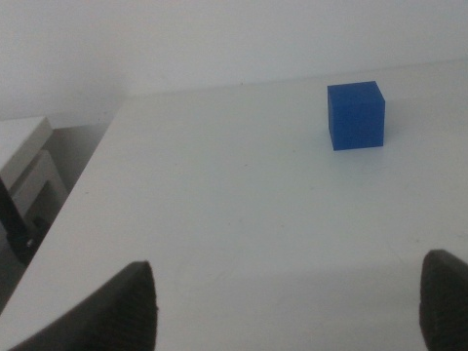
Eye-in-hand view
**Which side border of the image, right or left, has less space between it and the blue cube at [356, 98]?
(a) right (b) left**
(a) right

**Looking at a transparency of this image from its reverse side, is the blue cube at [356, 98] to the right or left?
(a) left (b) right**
(a) left

